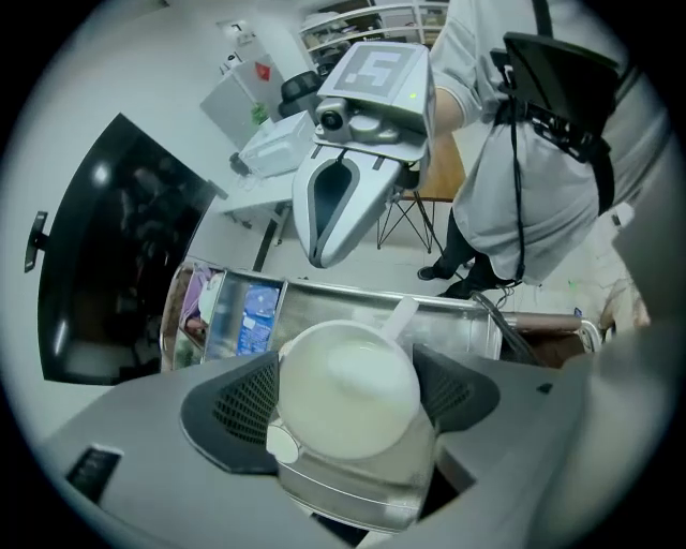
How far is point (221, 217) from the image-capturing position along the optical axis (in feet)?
4.026

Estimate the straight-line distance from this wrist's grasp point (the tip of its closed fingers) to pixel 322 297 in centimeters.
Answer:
23.6

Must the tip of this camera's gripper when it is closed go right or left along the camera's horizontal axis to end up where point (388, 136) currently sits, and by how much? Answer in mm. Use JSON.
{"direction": "right", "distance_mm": 24}

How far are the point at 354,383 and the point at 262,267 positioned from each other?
6.386 feet

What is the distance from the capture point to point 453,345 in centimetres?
23.5

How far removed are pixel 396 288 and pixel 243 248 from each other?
1.534 m

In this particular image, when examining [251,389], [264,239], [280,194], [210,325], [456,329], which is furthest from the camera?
[264,239]

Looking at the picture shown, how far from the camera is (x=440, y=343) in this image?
245mm

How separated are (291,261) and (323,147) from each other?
1.640m

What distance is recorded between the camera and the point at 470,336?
227mm

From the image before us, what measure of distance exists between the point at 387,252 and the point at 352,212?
1.281m

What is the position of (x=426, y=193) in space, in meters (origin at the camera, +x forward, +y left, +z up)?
(0.647, -0.364, 0.349)

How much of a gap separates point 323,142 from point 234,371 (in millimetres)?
175

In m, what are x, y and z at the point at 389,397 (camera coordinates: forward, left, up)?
(0.067, -0.022, -0.063)

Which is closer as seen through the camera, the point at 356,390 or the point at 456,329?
the point at 356,390

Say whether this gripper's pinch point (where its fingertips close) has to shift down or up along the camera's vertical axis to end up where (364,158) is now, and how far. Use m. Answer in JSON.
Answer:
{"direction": "up", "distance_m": 0.143}

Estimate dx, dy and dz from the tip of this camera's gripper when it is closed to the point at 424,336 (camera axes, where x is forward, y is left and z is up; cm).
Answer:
(14.8, -13.2, -6.2)

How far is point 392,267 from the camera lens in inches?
51.19

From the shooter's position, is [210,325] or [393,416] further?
[210,325]

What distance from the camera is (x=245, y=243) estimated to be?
5.053 feet

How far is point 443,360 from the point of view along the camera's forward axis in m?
0.061

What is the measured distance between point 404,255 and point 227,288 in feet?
4.050

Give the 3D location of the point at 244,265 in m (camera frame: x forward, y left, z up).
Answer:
(1.553, 1.064, 0.057)

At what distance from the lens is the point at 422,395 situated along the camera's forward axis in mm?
68

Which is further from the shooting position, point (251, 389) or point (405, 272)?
point (405, 272)

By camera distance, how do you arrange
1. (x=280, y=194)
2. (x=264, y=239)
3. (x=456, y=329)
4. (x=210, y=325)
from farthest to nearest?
1. (x=264, y=239)
2. (x=280, y=194)
3. (x=210, y=325)
4. (x=456, y=329)

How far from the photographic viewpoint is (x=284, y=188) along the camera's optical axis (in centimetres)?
91.4
